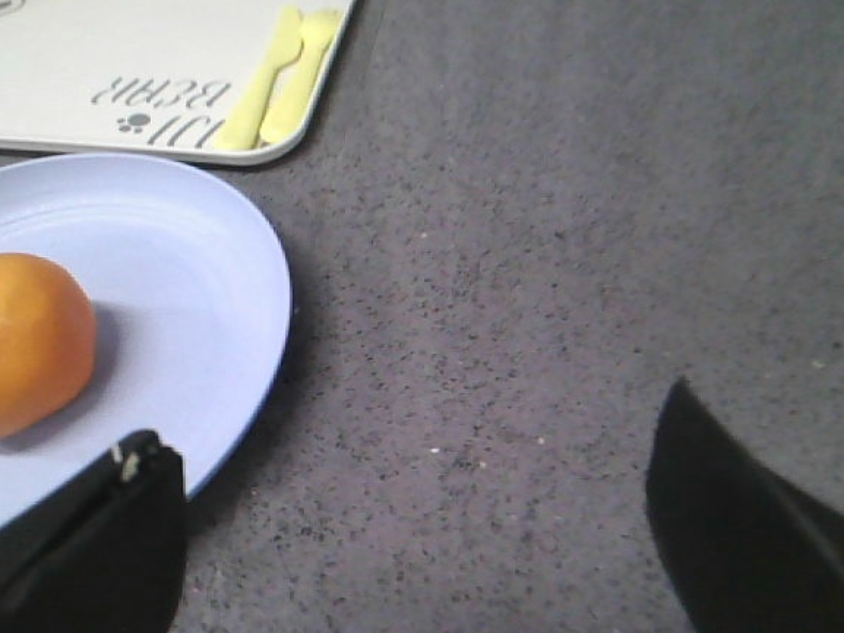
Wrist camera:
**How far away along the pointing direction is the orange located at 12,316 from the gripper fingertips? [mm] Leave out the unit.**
145

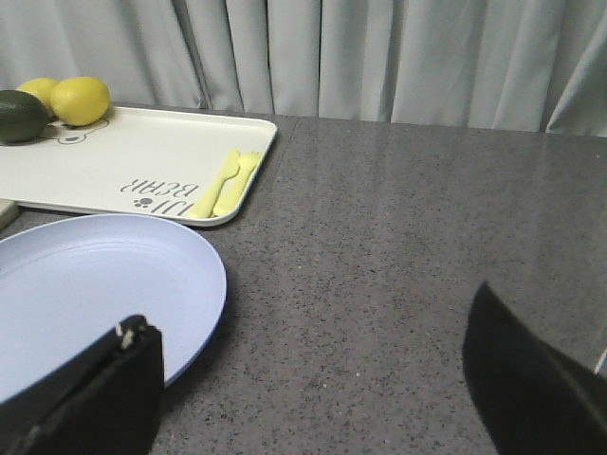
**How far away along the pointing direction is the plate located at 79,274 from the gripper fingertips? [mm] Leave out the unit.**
268

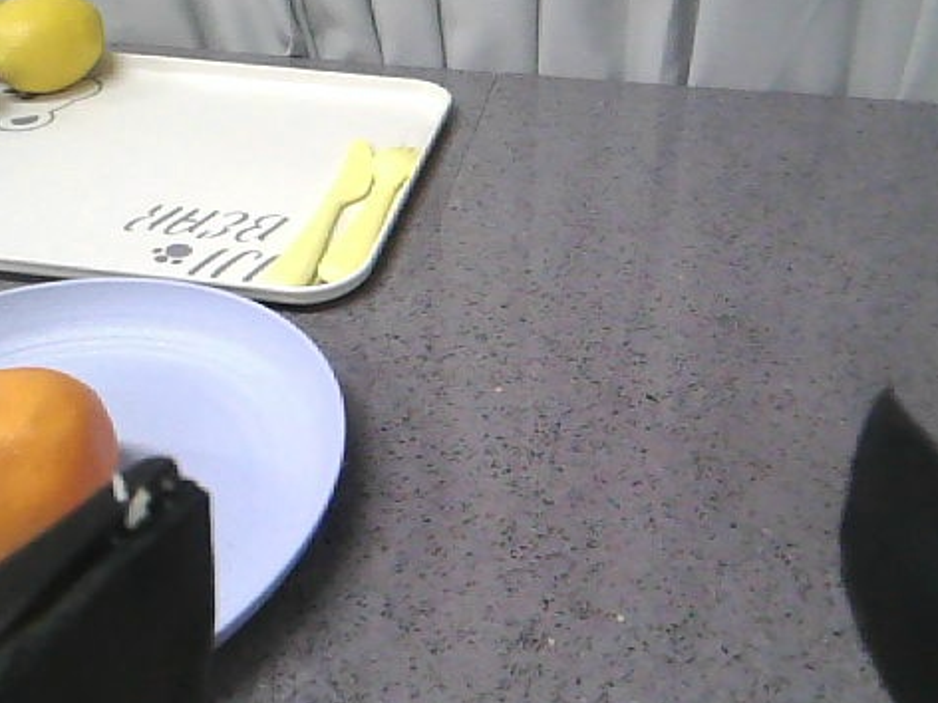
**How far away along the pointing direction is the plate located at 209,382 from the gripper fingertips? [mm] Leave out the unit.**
278

